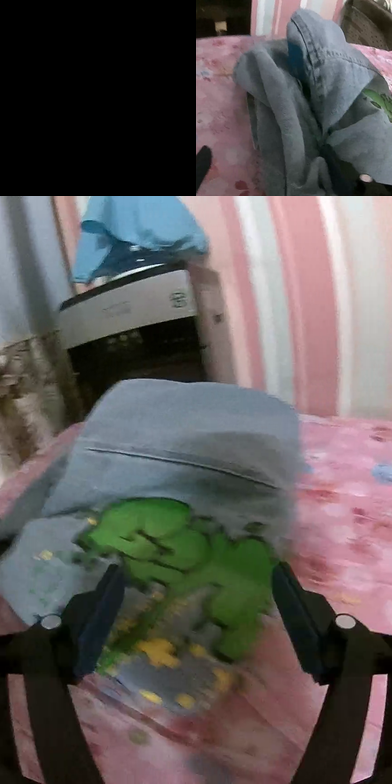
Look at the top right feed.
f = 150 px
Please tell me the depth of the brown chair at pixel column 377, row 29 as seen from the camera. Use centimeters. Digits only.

69.2

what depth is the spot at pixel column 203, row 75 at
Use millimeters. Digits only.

238

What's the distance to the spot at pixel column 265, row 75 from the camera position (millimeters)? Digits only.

144

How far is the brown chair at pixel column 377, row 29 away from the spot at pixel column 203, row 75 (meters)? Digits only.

0.837

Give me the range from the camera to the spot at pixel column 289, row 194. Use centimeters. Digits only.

11.0

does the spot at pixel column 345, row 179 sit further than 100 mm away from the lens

no

